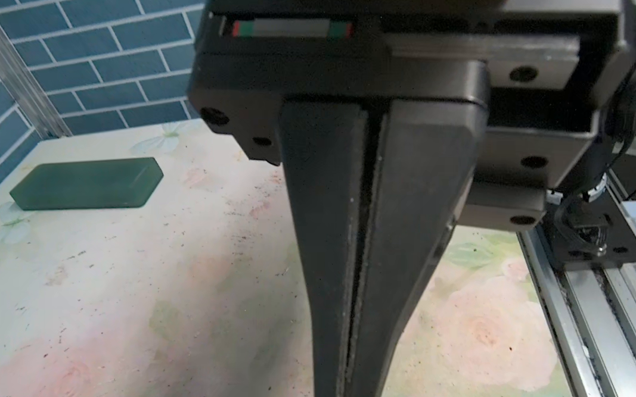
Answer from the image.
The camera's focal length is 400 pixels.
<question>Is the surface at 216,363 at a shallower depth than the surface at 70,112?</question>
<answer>yes</answer>
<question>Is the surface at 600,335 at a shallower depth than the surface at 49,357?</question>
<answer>yes</answer>
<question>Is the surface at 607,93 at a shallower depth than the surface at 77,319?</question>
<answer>yes</answer>
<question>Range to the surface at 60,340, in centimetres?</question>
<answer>37.9cm</answer>
